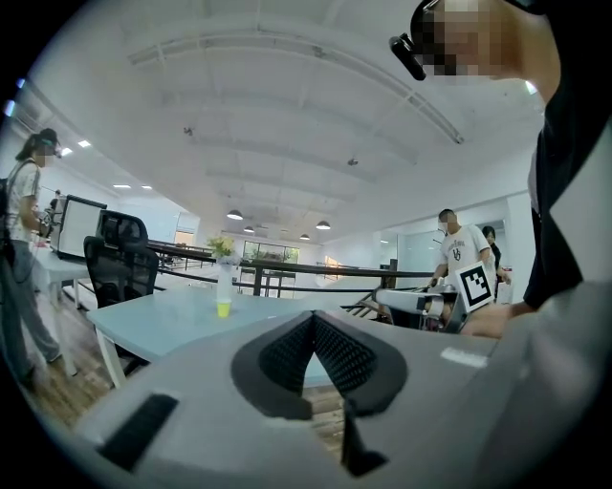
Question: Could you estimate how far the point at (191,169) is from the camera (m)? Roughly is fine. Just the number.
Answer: 3.4

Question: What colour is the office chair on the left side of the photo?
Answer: The office chair is black.

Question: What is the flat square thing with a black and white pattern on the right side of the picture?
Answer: It is a square marker printed with a black and white block pattern, like those cameras use for tracking.

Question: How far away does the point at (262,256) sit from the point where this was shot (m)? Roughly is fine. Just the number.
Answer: 6.2

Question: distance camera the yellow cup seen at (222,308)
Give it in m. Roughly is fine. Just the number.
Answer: 0.6

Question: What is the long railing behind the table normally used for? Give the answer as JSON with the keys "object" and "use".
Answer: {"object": "railing", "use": "keeping people from falling over an edge or marking off an area"}

